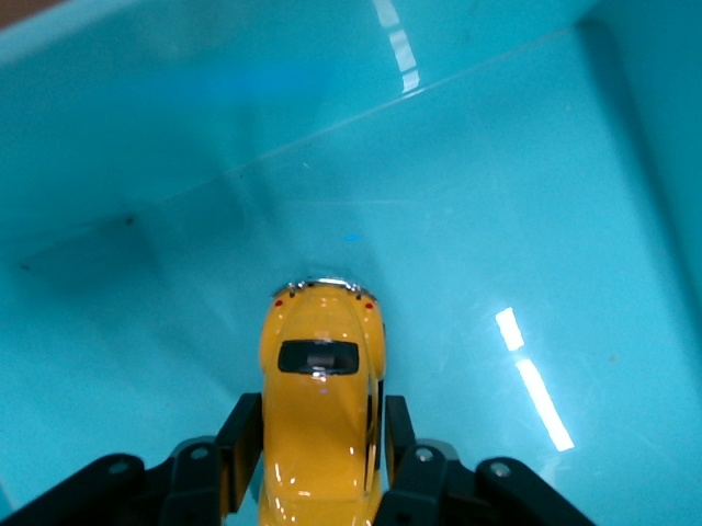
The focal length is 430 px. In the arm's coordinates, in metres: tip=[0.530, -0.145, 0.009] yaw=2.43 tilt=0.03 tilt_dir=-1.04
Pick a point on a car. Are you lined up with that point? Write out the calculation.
Car: pixel (323, 334)
Spot straight below the gripper: (325, 419)
Error right in the picture ≈ 0.002 m
Error up in the picture ≈ 0.040 m
Picture right, in the arm's axes = (cos(yaw), sin(yaw)) = (cos(2.43), sin(2.43)) = (-0.757, 0.653)
Picture up, in the arm's axes = (-sin(yaw), cos(yaw)) = (-0.653, -0.757)
Move = error right × picture right + error up × picture up = 0.002 × (-0.757, 0.653) + 0.040 × (-0.653, -0.757) = (-0.028, -0.029) m
New position = tip + move = (0.530, -0.145) + (-0.028, -0.029) = (0.502, -0.174) m
Distance to move = √((-0.028)² + (-0.029)²) = 0.040 m
Lined up (within 0.02 m)? 0.040 ≥ 0.02, so no
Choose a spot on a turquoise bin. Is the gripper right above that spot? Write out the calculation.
Turquoise bin: pixel (488, 161)
Spot straight below the gripper: (325, 419)
Error right in the picture ≈ 0.063 m
Error up in the picture ≈ 0.098 m
Picture right, in the arm's axes = (cos(yaw), sin(yaw)) = (cos(2.43), sin(2.43)) = (-0.757, 0.653)
Picture up, in the arm's axes = (-sin(yaw), cos(yaw)) = (-0.653, -0.757)
Move = error right × picture right + error up × picture up = 0.063 × (-0.757, 0.653) + 0.098 × (-0.653, -0.757) = (-0.112, -0.033) m
New position = tip + move = (0.530, -0.145) + (-0.112, -0.033) = (0.418, -0.178) m
Distance to move = √((-0.112)² + (-0.033)²) = 0.117 m
Lined up (within 0.02 m)? 0.117 ≥ 0.02, so no
